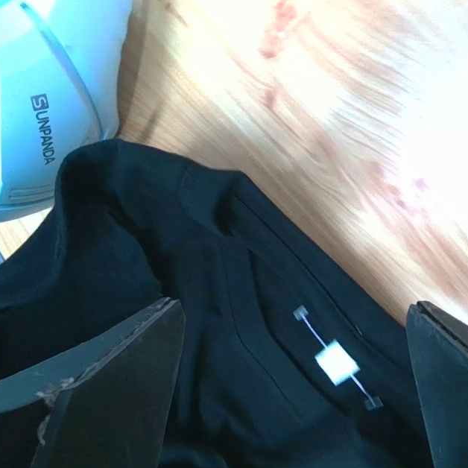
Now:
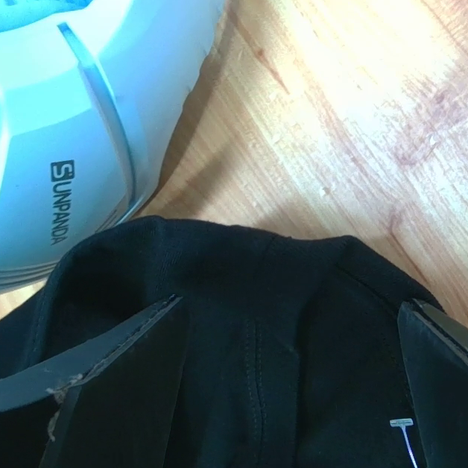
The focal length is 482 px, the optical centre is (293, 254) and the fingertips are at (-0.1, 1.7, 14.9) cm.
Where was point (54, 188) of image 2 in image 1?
[36, 116]
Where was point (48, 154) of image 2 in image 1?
[28, 91]
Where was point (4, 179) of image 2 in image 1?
[1, 112]
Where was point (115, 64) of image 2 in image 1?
[61, 23]
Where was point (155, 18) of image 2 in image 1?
out of view
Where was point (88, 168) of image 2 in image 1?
[58, 102]
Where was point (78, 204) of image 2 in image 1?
[57, 130]
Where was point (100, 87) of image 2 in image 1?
[54, 41]
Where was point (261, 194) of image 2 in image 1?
[188, 108]
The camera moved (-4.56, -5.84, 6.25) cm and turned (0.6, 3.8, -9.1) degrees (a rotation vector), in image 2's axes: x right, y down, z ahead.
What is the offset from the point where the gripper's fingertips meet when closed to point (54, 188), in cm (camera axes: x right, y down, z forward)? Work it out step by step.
Match in image 1: (36, 116)
Lens distortion: small
With the camera's turn undone = (36, 116) rotated by (-0.6, -3.8, 9.1) degrees = (20, 74)
Shift in y = 74 - 188 = -114 px
Pixels from centre = 74 - 254 = -180 px
Depth = (focal length × move down - pixels from centre × move ahead) / shift = (482 × (-5.84) - (-180) × 6.25) / (-114) = (-2814.88 - (-1125)) / (-114) = -1689.88 / (-114) = 14.8 cm
Right of the camera = (x - centre x) × depth / focal length = (54 - 293) × 14.8 / 482 = -7.3 cm
Down from the camera = (y - centre y) × depth / focal length = (188 - 254) × 14.8 / 482 = -2.0 cm
Offset = (right, down, depth) - fingertips = (-7.3, -2.0, 14.8) - (-0.1, 1.7, 14.9) = (-7.2, -3.7, -0.1) cm
Would closing now pinch that exact spot? no
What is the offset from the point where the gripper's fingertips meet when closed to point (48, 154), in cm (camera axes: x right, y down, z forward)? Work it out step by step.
Match in image 1: (28, 91)
Lens distortion: small
With the camera's turn undone = (28, 91) rotated by (-0.6, -3.8, 9.1) degrees = (16, 47)
Shift in y = 47 - 154 = -107 px
Pixels from centre = 47 - 254 = -207 px
Depth = (focal length × move down - pixels from centre × move ahead) / shift = (482 × (-5.84) - (-207) × 6.25) / (-107) = (-2814.88 - (-1293.75)) / (-107) = -1521.13 / (-107) = 14.2 cm
Right of the camera = (x - centre x) × depth / focal length = (48 - 293) × 14.2 / 482 = -7.2 cm
Down from the camera = (y - centre y) × depth / focal length = (154 - 254) × 14.2 / 482 = -2.9 cm
Offset = (right, down, depth) - fingertips = (-7.2, -2.9, 14.2) - (-0.1, 1.7, 14.9) = (-7.1, -4.6, -0.7) cm
Would closing now pinch that exact spot? no
